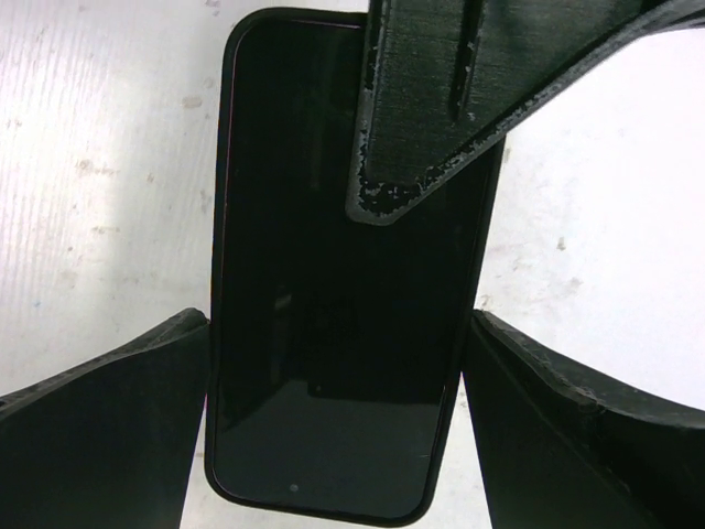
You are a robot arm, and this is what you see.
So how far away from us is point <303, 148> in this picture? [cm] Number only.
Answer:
12.4
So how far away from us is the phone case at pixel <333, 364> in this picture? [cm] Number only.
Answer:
13.9
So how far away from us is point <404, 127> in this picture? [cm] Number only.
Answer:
11.7
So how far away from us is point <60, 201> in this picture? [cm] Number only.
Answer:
25.8
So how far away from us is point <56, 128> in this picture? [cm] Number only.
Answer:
25.6
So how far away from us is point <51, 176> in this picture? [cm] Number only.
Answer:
25.6
